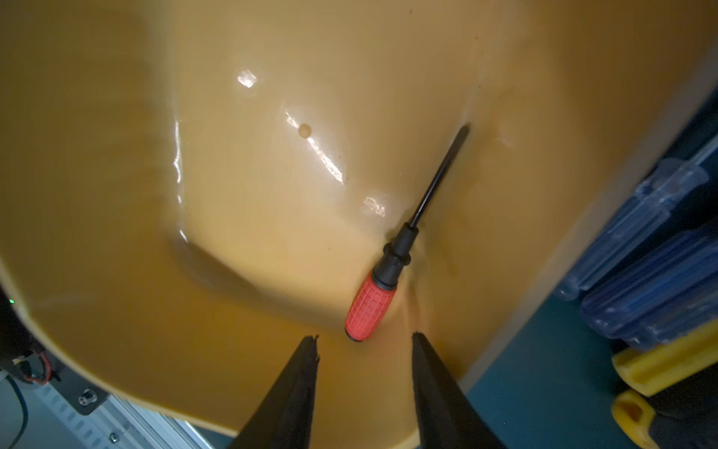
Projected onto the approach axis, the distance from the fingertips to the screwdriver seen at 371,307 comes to 1.6 in.
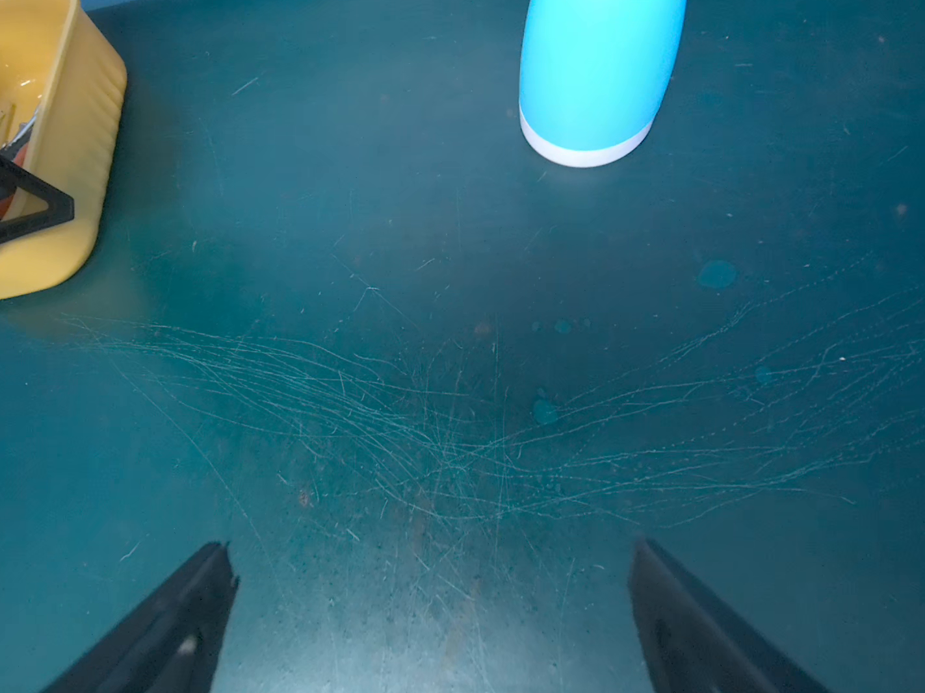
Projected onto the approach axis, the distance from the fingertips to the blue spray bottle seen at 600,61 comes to 7.4 in.
